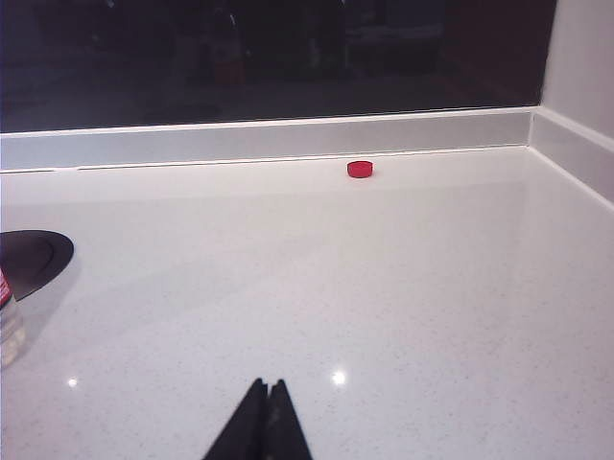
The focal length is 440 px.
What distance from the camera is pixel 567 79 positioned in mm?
545

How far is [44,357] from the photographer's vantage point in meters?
0.278

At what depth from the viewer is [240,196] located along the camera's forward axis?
510 mm

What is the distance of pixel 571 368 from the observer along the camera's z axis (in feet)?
0.815

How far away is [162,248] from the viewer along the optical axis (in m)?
0.402

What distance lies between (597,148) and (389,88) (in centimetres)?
25.9

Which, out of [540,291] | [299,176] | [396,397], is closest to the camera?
[396,397]

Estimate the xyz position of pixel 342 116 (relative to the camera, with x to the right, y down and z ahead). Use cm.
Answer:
(4.2, -15.8, 61.6)

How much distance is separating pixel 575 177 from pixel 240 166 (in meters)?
0.422

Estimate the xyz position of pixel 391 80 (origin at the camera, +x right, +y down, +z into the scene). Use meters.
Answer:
(0.107, -0.201, 0.592)

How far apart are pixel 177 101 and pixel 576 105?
0.516 meters

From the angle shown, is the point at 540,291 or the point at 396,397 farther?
the point at 540,291

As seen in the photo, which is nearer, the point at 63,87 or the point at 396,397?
the point at 396,397

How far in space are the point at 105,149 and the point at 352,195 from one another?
376 mm

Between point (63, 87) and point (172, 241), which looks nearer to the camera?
point (172, 241)

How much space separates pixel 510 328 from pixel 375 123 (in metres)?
0.387

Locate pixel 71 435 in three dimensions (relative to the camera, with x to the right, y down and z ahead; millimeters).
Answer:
(-124, 106, 224)

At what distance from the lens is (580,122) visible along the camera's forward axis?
20.50 inches

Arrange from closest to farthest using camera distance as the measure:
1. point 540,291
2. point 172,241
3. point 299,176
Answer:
point 540,291 → point 172,241 → point 299,176

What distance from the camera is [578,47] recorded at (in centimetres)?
51.5

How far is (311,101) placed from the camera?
608 mm

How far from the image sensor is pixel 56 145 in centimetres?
62.9

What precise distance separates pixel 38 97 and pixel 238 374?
568mm
